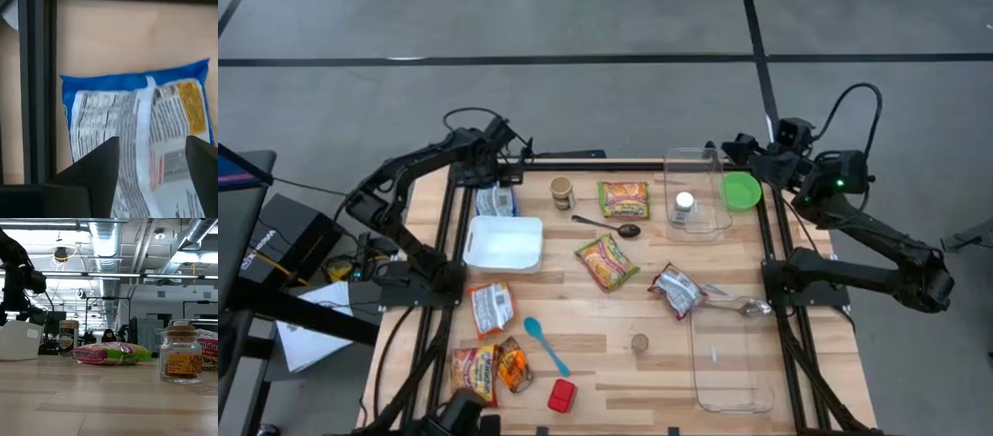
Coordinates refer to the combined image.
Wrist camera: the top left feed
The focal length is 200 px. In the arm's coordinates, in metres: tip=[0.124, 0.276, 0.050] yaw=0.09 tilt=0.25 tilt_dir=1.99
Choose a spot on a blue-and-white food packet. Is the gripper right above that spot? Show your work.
Blue-and-white food packet: at (142, 127)
Where the gripper would land: (155, 137)
Error right in the image ≈ -0.009 m
Error up in the image ≈ 0.006 m
Image right, in the arm's axes = (cos(yaw), sin(yaw)) = (cos(0.09), sin(0.09)) = (0.996, 0.090)
Image up, in the arm's axes = (-sin(yaw), cos(yaw)) = (-0.090, 0.996)
Move = error right · image right + error up · image up = -0.009 · (0.996, 0.090) + 0.006 · (-0.090, 0.996) = (-0.010, 0.005) m
Target = tip + move = (0.124, 0.276) + (-0.010, 0.005) = (0.114, 0.281) m
Distance to move = √((-0.010)² + 0.005²) = 0.011 m
Lined up (within 0.02 m)? 0.011 < 0.02, so yes
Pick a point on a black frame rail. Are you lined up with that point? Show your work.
Black frame rail: at (36, 90)
Where the gripper would land: (155, 137)
Error right in the image ≈ -0.094 m
Error up in the image ≈ 0.031 m
Image right, in the arm's axes = (cos(yaw), sin(yaw)) = (cos(0.09), sin(0.09)) = (0.996, 0.090)
Image up, in the arm's axes = (-sin(yaw), cos(yaw)) = (-0.090, 0.996)
Move = error right · image right + error up · image up = -0.094 · (0.996, 0.090) + 0.031 · (-0.090, 0.996) = (-0.096, 0.022) m
Target = tip + move = (0.124, 0.276) + (-0.096, 0.022) = (0.028, 0.298) m
Distance to move = √((-0.096)² + 0.022²) = 0.098 m
Lined up (within 0.02 m)? 0.098 ≥ 0.02, so no
